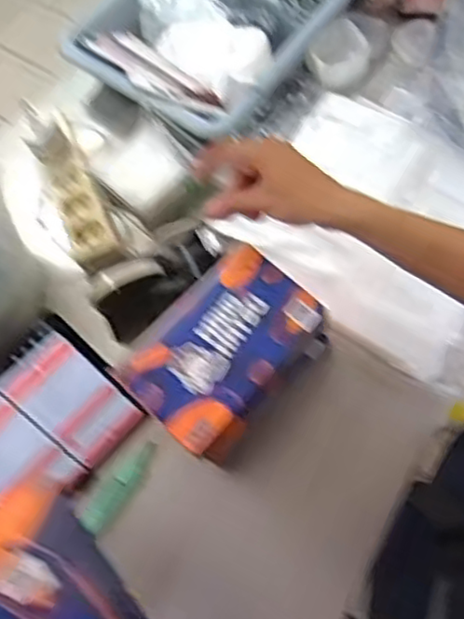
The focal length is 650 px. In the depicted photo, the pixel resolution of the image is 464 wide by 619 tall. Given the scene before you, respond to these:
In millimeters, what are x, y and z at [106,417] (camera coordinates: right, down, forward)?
(-130, 111, 767)

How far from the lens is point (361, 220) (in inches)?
22.18

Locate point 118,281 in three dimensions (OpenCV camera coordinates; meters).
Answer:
(-0.120, -0.034, 0.739)

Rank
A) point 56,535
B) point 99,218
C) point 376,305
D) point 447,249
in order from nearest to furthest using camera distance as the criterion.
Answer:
point 56,535, point 447,249, point 376,305, point 99,218

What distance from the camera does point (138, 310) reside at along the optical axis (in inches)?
31.15

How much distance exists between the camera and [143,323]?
2.630ft

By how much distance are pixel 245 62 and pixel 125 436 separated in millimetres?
484

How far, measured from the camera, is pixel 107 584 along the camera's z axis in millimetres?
450

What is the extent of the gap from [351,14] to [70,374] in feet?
2.13

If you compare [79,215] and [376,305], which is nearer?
[376,305]

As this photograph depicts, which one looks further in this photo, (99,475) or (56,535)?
(99,475)

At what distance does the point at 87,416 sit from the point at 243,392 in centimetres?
21.5

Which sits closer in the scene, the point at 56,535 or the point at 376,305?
the point at 56,535

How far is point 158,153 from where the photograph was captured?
0.83 metres

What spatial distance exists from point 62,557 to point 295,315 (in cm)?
29.2

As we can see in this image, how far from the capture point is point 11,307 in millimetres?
765

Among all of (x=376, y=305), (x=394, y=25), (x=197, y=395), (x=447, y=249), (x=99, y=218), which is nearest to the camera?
(x=447, y=249)

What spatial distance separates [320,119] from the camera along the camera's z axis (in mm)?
863

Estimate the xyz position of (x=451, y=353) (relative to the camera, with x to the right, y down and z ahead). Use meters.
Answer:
(0.257, 0.052, 0.745)

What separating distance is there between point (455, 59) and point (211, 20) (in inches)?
13.51

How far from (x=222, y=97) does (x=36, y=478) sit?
0.48 m

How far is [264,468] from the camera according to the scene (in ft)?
2.59

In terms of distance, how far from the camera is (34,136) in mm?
832
